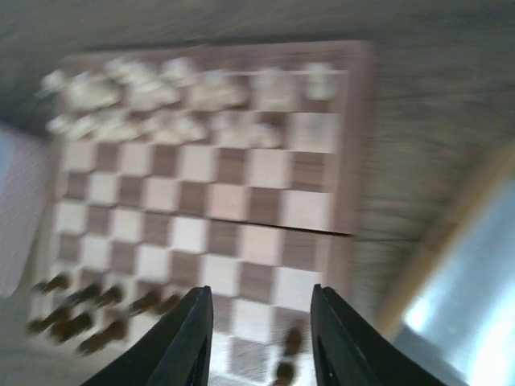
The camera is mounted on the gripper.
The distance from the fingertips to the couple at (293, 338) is 0.156 metres.
